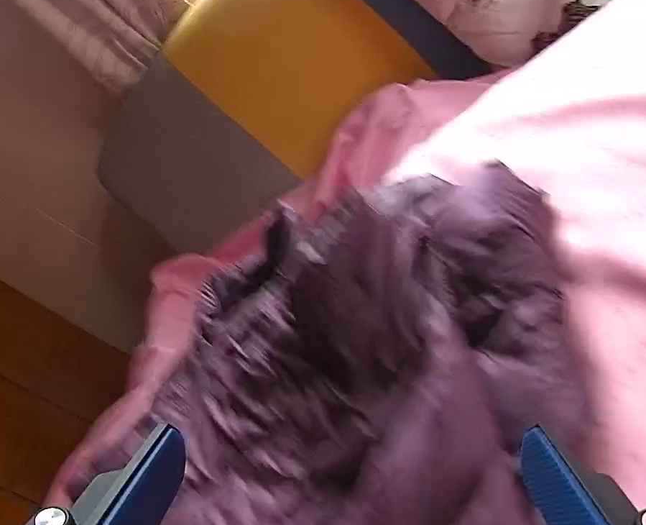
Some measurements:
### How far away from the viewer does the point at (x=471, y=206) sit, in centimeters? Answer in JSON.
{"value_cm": 21.7}

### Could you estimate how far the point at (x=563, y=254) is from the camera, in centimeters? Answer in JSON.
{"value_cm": 21.5}

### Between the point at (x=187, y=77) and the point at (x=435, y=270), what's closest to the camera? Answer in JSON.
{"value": "point at (x=435, y=270)"}

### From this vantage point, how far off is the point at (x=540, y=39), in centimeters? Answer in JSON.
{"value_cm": 70.4}

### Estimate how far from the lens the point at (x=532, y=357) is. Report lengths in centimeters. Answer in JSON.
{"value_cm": 16.5}

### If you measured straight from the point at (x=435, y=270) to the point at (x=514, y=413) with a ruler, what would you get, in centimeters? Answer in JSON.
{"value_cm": 8.1}

